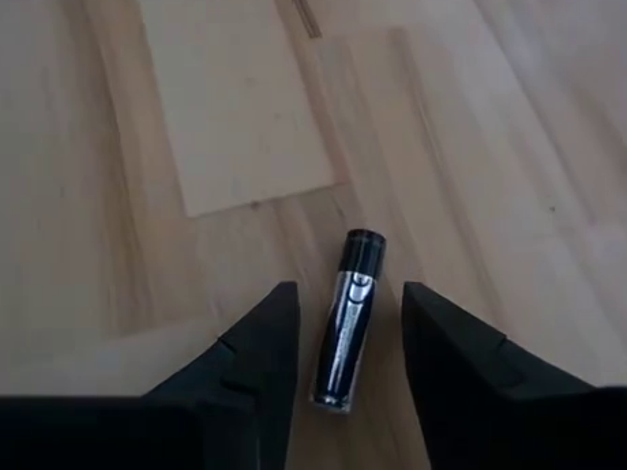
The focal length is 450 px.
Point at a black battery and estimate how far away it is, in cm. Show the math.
Location: (346, 319)
Opposite edges: (329, 409), (368, 230)
Span in pixels = sqrt((368 - 329)**2 + (409 - 230)**2) = 183 px
Real span ~ 4.3 cm
Depth = focal length * real span / span in pixels = 450 * 4.3 / 183 = 10.6 cm
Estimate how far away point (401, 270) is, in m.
0.117
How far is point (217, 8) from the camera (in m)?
0.139
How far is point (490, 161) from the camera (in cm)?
13.2
